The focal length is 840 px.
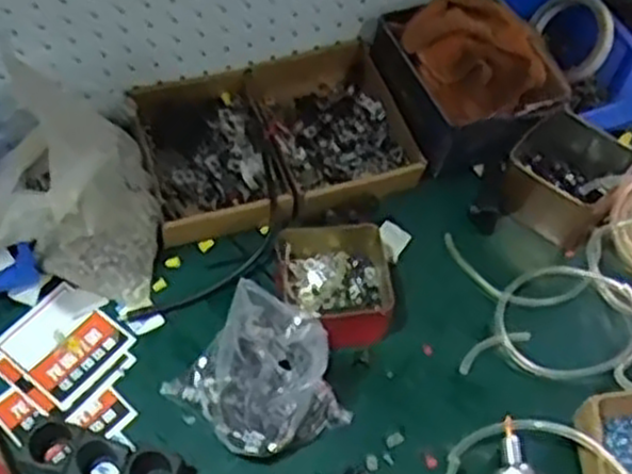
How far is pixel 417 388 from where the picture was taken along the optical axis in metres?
0.738

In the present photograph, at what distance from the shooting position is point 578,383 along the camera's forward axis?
74.5 cm

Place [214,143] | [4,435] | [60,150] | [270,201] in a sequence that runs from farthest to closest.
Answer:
[214,143] → [270,201] → [4,435] → [60,150]

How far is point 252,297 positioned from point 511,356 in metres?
0.246

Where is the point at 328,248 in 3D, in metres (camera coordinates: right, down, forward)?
(0.012, 0.011, 0.787)

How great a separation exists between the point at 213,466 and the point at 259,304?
142mm

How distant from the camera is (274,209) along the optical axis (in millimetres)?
800

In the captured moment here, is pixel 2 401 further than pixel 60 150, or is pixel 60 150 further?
pixel 2 401

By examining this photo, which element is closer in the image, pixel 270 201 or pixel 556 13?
pixel 270 201

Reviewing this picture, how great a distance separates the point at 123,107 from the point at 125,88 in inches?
0.74

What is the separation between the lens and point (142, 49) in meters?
0.821

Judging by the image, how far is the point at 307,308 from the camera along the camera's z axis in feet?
2.554

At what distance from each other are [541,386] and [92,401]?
0.395m

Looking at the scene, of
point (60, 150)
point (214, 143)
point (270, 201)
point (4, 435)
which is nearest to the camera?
point (60, 150)

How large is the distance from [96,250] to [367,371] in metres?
0.270

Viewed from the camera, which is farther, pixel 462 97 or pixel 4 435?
pixel 462 97

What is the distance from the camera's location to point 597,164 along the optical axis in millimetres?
883

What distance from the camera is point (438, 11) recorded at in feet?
2.777

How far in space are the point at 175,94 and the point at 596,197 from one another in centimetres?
44.1

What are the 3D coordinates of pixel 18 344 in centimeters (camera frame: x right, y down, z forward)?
(-26.8, 9.7, 74.3)

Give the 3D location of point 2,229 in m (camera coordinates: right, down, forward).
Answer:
(-0.228, -0.005, 0.600)

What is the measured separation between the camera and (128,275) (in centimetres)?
77.1

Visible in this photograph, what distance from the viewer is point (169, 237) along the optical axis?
2.609 feet
